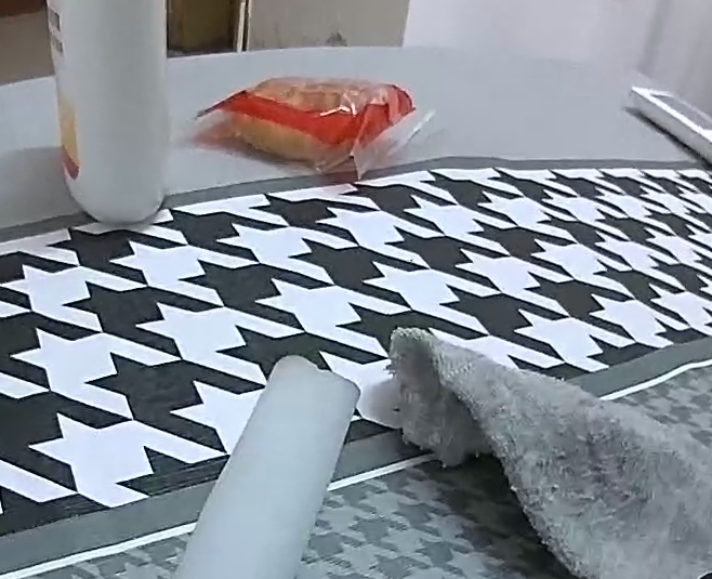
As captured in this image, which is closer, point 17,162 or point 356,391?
point 356,391

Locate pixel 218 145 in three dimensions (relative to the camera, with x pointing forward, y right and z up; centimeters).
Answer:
(27.5, -5.6, 6.2)

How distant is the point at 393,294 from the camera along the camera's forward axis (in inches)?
8.25

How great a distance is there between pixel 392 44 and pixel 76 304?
4.185 ft

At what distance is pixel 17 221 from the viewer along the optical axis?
216 millimetres

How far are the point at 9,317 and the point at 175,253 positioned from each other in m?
0.057

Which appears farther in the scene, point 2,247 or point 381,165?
point 381,165

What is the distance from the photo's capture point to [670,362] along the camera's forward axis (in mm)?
211

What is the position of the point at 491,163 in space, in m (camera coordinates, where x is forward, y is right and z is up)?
(0.302, 0.063, 0.059)

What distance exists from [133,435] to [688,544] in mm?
143

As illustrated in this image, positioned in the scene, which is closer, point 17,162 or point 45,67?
point 17,162

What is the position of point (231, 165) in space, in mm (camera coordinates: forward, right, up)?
(262, -48, 51)

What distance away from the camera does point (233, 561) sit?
119mm

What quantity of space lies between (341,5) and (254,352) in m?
1.467

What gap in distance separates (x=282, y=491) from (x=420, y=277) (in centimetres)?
10.4

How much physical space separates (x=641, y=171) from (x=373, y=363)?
0.239m

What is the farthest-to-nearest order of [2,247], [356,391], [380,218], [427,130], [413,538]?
1. [427,130]
2. [380,218]
3. [2,247]
4. [356,391]
5. [413,538]

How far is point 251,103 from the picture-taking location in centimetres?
26.7

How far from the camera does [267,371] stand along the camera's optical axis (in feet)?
0.573

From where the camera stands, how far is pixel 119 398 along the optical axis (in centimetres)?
15.8

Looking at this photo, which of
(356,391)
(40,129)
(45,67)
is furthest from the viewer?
(45,67)

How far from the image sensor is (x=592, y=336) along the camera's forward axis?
0.213 meters

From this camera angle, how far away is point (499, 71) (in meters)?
0.427
